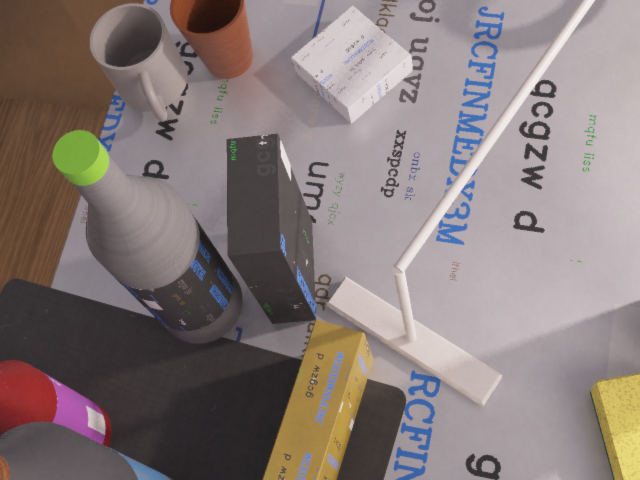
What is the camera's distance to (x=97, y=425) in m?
0.80

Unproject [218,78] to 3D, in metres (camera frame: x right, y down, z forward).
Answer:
(-0.101, -0.161, 0.949)

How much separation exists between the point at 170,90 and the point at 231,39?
0.09 m

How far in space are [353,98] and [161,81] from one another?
185 mm

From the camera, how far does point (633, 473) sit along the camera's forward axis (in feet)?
2.37

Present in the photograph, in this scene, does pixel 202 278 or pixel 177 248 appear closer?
pixel 177 248

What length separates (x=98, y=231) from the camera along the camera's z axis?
25.80 inches

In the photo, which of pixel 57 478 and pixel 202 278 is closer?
pixel 57 478

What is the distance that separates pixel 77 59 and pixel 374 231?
1.19 metres

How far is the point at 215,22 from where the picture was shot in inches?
36.97

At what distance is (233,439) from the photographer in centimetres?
81.2

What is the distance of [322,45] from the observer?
0.91 m

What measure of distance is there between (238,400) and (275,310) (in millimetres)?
86

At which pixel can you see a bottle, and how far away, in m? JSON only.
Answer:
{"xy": [151, 243], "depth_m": 0.663}

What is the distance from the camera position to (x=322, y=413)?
0.73 meters

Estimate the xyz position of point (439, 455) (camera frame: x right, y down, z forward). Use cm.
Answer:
(9.8, 17.7, 78.3)

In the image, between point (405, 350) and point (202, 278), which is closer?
point (202, 278)

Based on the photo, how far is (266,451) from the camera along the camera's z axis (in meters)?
0.80

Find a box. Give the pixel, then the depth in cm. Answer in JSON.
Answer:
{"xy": [270, 229], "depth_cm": 68.9}
